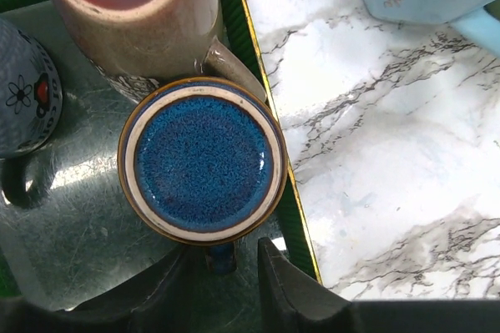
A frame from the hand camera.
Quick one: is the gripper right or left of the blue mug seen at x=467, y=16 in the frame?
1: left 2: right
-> 1
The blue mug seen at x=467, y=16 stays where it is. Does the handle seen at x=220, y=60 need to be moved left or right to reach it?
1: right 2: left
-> 1
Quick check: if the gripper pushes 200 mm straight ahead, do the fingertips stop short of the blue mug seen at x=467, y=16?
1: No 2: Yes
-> 1
